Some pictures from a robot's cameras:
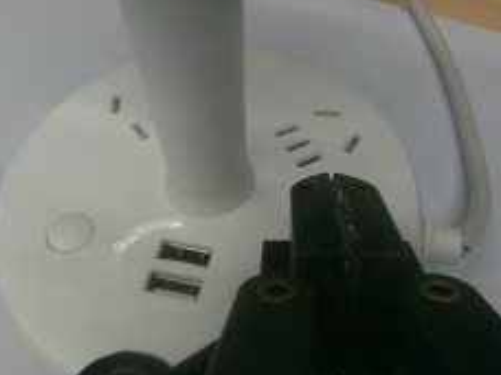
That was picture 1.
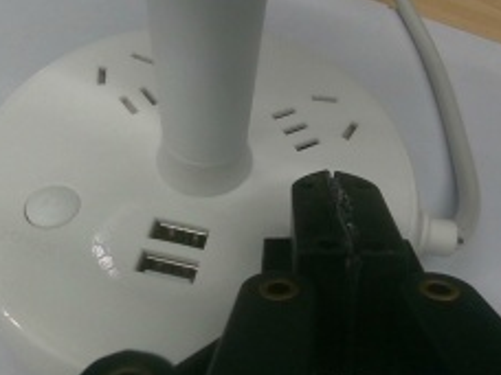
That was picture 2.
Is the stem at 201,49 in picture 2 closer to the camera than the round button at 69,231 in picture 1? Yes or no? Yes.
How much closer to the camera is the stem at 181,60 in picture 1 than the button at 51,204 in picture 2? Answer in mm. 25 mm.
